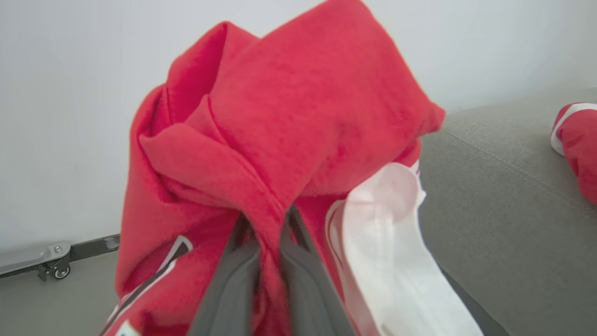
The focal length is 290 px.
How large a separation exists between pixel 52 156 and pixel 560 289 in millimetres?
889

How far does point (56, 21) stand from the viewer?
0.460 m

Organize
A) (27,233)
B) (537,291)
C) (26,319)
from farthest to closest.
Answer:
(27,233)
(26,319)
(537,291)

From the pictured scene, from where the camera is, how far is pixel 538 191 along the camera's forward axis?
419mm

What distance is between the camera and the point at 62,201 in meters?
0.606

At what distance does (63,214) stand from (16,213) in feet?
0.296

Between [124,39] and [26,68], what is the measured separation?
0.582 ft

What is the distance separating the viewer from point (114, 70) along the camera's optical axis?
0.531m

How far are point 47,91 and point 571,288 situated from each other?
87.4cm

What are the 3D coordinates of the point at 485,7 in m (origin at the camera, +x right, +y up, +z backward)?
(0.474, 0.408, -0.781)

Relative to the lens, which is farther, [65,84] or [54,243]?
[54,243]

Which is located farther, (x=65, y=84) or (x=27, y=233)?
(x=27, y=233)

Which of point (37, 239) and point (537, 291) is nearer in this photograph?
point (537, 291)

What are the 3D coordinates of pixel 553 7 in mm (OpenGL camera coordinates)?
(716, 451, -858)

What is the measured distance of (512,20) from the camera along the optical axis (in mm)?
833

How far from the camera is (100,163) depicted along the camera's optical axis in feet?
1.978

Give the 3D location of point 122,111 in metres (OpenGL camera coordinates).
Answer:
(-0.358, 0.116, -0.572)

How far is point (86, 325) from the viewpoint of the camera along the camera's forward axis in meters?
0.542

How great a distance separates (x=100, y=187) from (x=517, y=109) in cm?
87.7

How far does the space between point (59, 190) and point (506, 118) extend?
0.909m

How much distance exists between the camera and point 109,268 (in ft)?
2.198

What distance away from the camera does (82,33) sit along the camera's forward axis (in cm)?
48.3

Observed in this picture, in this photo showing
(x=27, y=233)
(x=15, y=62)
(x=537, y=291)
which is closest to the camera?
(x=537, y=291)
